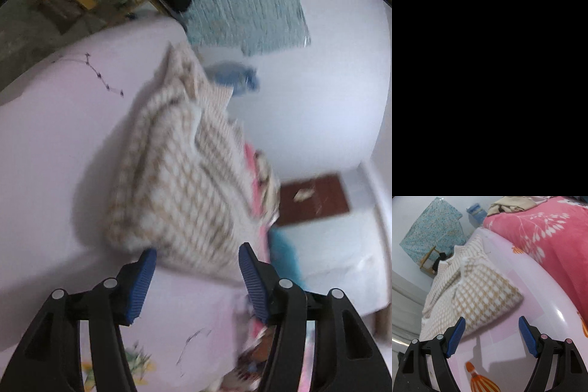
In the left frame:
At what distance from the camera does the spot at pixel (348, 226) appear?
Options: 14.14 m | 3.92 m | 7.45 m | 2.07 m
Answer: 2.07 m
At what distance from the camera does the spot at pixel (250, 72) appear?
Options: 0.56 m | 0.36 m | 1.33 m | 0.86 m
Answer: 1.33 m
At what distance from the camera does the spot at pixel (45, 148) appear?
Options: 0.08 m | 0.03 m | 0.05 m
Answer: 0.08 m
